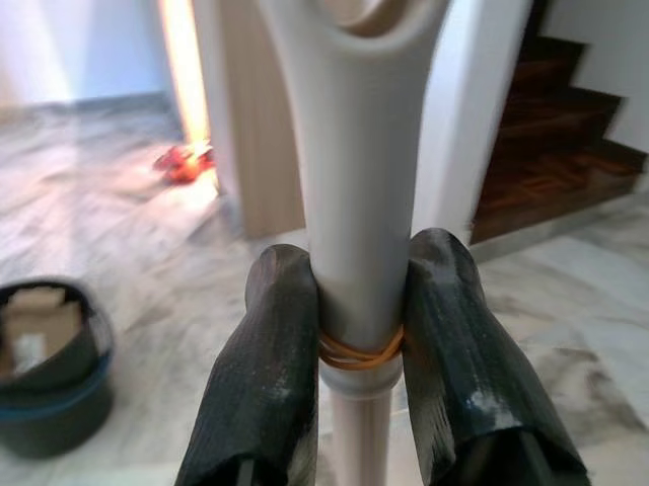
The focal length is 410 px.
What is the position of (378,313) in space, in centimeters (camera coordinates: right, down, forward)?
(1.0, 1.4, 8.3)

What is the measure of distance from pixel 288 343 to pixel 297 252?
3.0 cm

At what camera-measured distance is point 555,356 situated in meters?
1.015

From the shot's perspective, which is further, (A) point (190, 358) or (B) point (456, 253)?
(A) point (190, 358)

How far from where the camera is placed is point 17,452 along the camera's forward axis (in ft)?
2.760

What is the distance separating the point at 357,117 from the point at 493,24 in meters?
0.990

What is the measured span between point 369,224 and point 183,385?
0.998 meters

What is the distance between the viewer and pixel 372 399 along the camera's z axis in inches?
4.05

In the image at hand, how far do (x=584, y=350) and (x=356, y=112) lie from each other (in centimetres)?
119.9

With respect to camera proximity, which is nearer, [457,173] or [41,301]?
[41,301]

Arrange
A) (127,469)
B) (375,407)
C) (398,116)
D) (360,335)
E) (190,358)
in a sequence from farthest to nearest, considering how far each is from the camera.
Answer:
(190,358) > (127,469) > (375,407) > (360,335) > (398,116)

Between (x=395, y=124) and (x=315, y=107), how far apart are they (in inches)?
0.49

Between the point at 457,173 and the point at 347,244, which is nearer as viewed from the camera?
the point at 347,244

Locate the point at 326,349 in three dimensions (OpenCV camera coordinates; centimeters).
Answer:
(0.0, 2.3, 8.9)

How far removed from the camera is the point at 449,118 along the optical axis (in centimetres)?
98.1

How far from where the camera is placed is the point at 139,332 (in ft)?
3.550

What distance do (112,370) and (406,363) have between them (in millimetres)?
1088

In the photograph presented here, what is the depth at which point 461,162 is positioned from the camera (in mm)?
1056

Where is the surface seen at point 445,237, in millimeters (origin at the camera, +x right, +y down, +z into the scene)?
(27, -1, 94)

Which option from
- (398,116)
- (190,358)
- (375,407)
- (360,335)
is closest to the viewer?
(398,116)

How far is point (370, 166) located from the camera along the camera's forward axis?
6.5 centimetres

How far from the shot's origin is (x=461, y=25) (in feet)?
2.913

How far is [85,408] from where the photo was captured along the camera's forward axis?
2.700 ft
